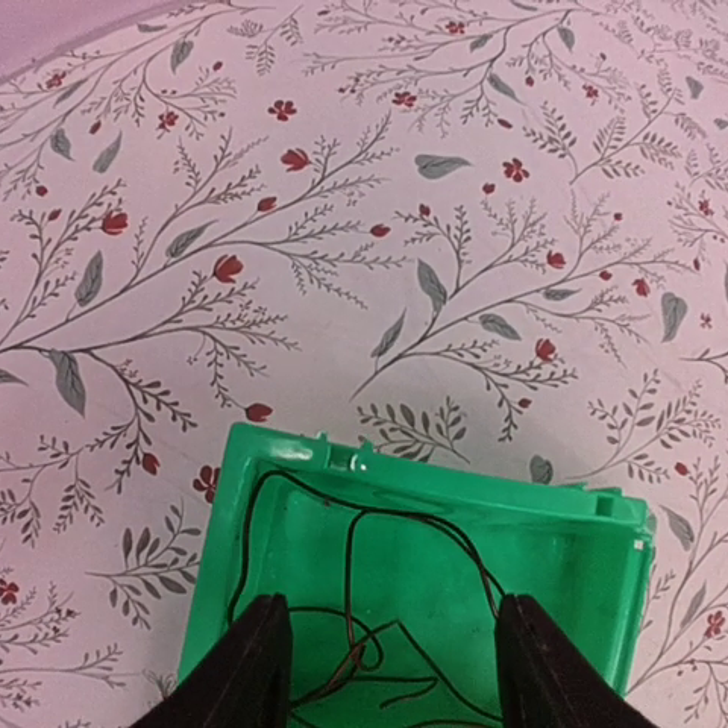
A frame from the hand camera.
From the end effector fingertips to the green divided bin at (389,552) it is one hundred twenty-nine millimetres.
